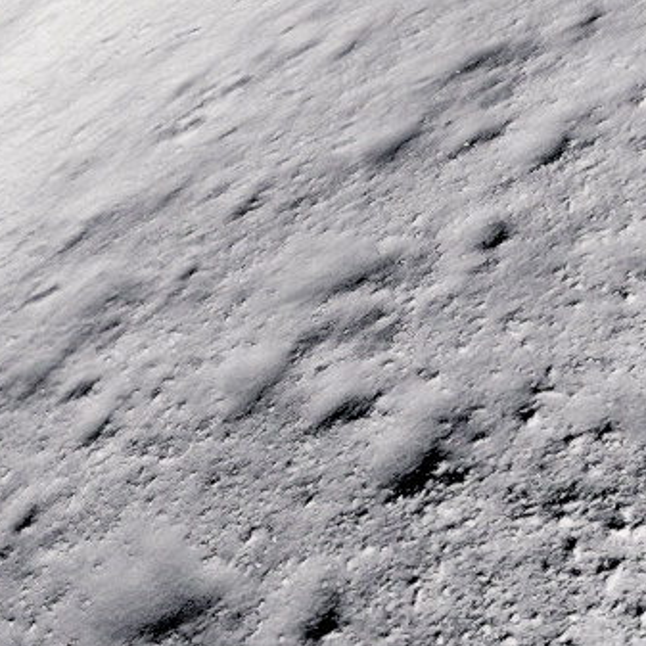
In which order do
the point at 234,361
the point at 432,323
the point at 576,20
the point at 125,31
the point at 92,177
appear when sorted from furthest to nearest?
the point at 125,31 → the point at 92,177 → the point at 576,20 → the point at 234,361 → the point at 432,323

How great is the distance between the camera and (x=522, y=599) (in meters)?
3.71

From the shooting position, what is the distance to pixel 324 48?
12367 mm

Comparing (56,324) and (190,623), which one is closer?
(190,623)

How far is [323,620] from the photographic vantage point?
4.04 meters

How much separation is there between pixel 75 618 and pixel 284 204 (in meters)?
6.14

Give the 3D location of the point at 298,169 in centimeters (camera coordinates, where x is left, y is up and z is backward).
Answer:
(46, 215, -964)

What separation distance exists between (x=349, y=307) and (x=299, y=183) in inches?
126

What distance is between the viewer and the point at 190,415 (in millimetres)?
6523

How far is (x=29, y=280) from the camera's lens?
11.4 meters

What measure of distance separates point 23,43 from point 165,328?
17.7 metres

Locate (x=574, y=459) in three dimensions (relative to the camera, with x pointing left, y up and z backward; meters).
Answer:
(-1.65, -0.95, -4.36)

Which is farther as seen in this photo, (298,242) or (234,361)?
(298,242)

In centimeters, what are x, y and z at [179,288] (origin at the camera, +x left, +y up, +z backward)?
(205, 45, -861)

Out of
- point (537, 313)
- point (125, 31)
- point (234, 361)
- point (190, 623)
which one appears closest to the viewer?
point (190, 623)

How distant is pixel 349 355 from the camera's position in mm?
6200

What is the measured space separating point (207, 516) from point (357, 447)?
4.86 feet

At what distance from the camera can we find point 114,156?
44.5ft

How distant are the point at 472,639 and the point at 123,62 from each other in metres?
17.0

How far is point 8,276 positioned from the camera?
474 inches

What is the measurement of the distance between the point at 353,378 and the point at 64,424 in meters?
3.97

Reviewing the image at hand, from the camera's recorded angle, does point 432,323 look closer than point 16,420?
Yes

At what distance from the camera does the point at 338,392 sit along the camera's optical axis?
5.85 m
